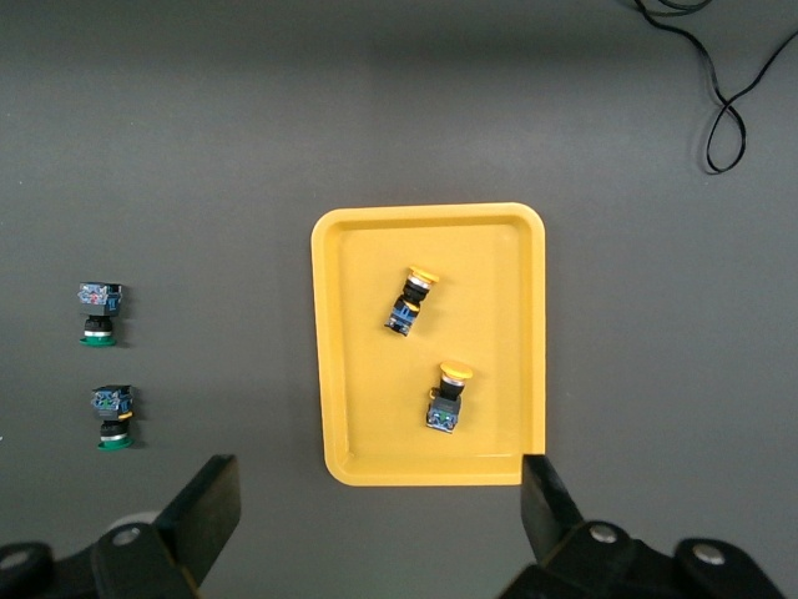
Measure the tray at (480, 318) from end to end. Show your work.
Physical size ≈ 33.1 cm
Opposite edges: (428, 206), (428, 484)
Size in pixels = 484 − 206 = 278 px
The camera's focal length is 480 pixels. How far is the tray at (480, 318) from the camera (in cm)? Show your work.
Distance = focal length × physical size / size in pixels = 480 × 33.1 / 278 = 57.2 cm
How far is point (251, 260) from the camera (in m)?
0.595
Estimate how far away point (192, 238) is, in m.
0.597
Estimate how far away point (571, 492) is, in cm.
60.4
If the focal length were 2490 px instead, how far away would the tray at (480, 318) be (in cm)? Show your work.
Distance = focal length × physical size / size in pixels = 2490 × 33.1 / 278 = 296.5 cm
